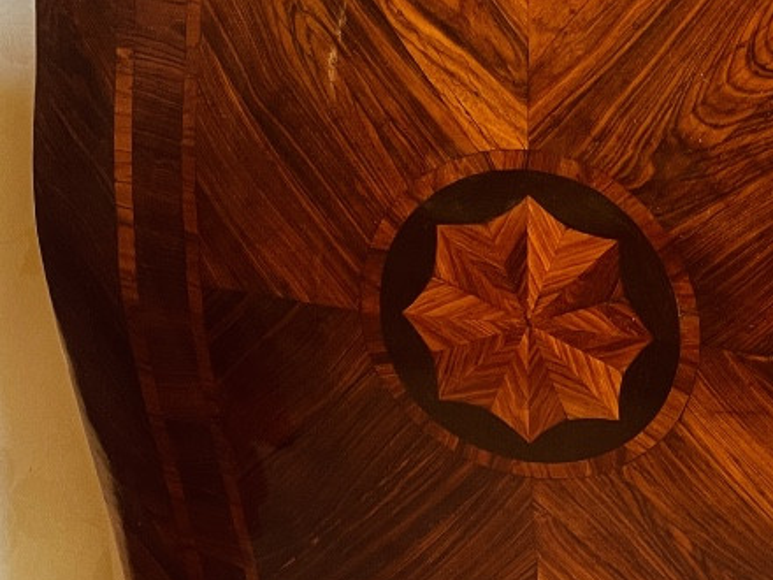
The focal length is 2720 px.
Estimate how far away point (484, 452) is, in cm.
118.8
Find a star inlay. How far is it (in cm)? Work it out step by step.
Pixel: (527, 319)
Edge pixels: (436, 231), (619, 408)
Size in pixels = √((619 - 436)² + (408 - 231)²) = 255 px
True size ≈ 10.8 cm
Depth = focal length × true size / size in pixels = 2720 × 10.8 / 255 = 115.2 cm
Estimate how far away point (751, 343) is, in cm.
112.4
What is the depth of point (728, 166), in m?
1.103
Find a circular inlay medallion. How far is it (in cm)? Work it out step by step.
Pixel: (529, 315)
Edge pixels: (410, 217), (652, 419)
Size in pixels = √((652 - 410)² + (419 - 217)²) = 315 px
True size ≈ 13.4 cm
Depth = focal length × true size / size in pixels = 2720 × 13.4 / 315 = 115.7 cm
